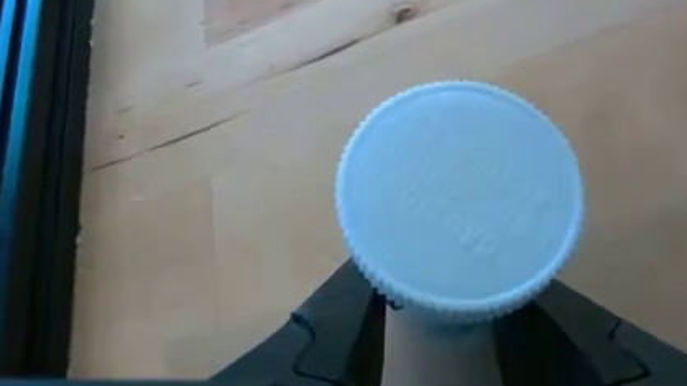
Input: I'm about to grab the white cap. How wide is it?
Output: 0.030 m
